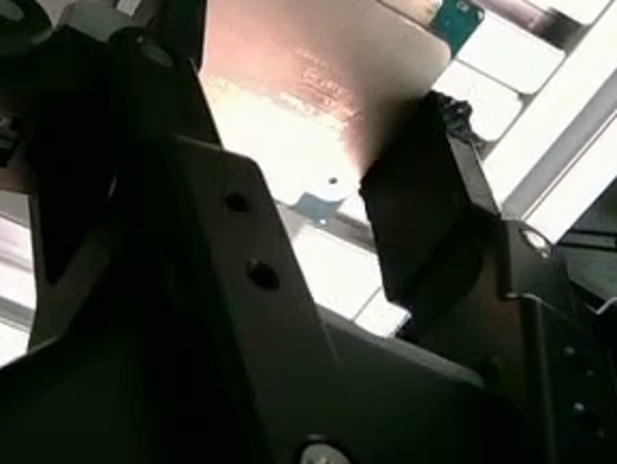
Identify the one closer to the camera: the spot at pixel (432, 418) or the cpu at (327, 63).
the spot at pixel (432, 418)

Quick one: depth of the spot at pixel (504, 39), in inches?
about 8.5 in

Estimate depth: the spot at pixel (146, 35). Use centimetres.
about 11.0 cm

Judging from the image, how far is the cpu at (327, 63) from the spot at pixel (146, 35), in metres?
about 0.041 m

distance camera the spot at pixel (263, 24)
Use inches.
about 5.4 in

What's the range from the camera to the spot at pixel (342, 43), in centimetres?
about 14.0 cm

